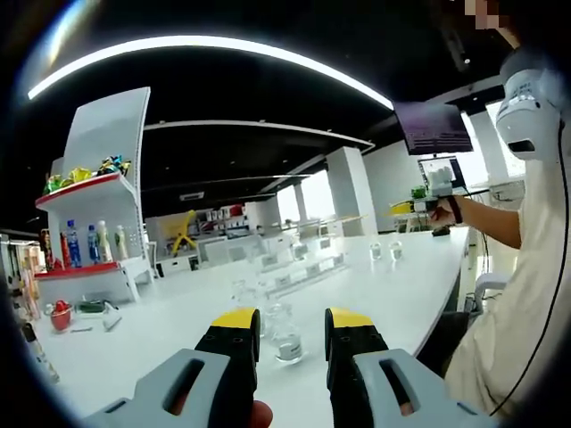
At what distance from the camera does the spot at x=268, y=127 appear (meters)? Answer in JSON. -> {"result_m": 3.13}
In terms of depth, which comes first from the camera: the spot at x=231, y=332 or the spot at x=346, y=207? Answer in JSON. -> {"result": "spot at x=231, y=332"}
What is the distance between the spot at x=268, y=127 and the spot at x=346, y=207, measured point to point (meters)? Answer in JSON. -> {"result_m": 2.84}
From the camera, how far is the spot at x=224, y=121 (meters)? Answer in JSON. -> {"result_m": 2.65}
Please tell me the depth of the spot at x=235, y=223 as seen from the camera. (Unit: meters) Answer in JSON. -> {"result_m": 5.69}
